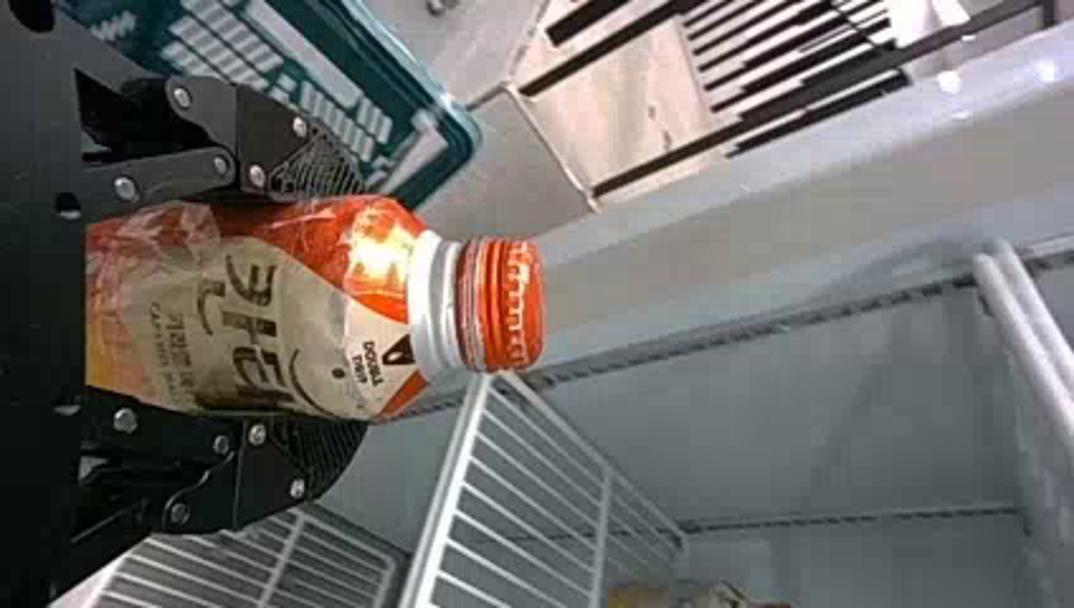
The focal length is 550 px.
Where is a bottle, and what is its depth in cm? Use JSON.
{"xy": [302, 307], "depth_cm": 14.2}
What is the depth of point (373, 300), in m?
0.15
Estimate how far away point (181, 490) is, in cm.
11.1
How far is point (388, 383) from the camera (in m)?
0.15
